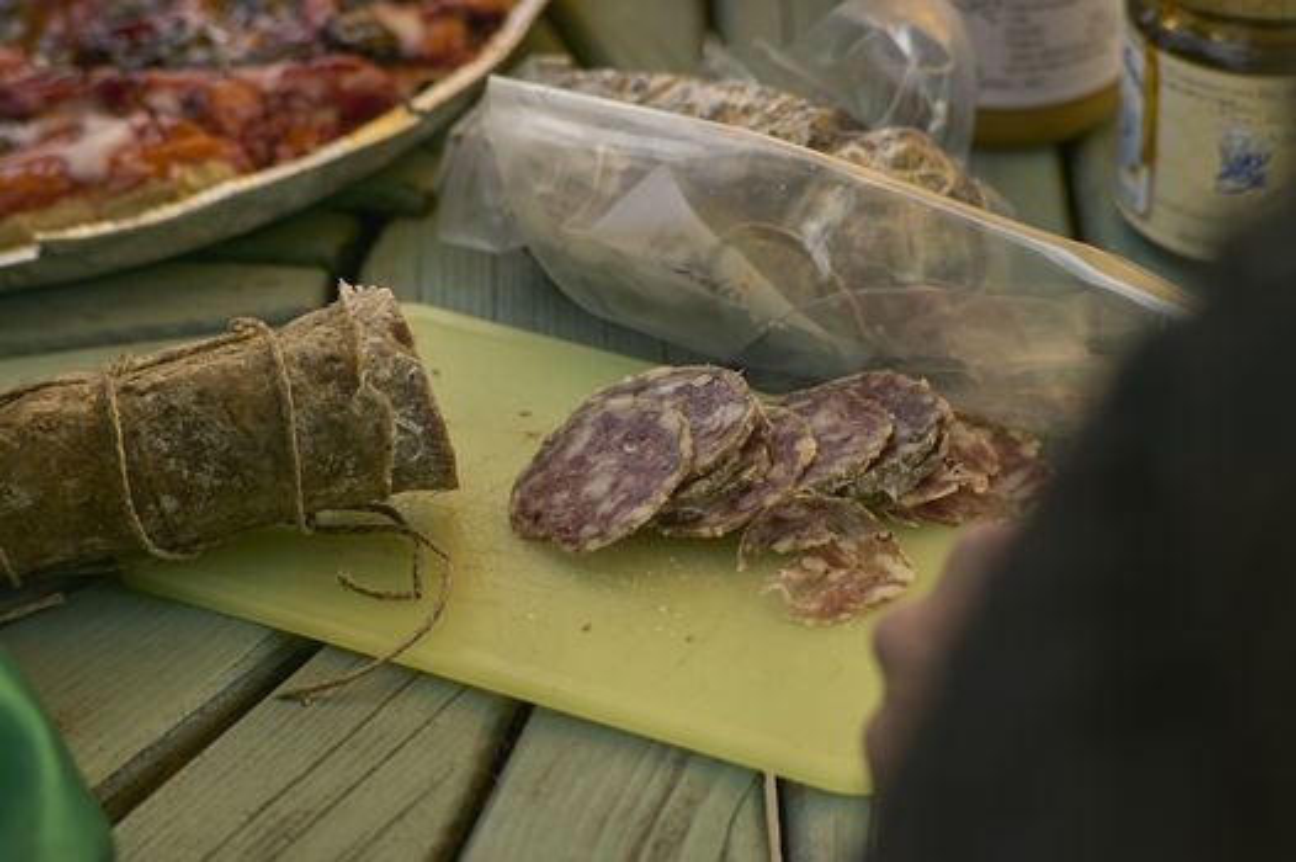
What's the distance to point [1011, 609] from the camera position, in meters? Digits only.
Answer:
0.499
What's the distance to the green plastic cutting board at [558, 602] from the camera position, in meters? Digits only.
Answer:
0.884
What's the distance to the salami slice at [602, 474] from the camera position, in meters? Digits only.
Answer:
0.907
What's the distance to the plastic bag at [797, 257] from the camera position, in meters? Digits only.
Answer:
0.982
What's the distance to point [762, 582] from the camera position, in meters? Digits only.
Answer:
0.883
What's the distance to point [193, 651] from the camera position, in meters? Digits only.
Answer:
0.886
